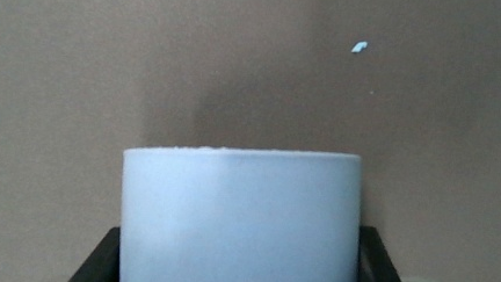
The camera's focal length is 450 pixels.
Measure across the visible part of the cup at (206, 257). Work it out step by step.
Actual span ≈ 6.9 cm
Edge pixels: (121, 257), (356, 257)
Span in the image = 356 - 121 = 235 px
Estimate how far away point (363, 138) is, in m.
0.195
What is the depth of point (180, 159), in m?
0.122
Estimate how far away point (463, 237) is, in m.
0.191
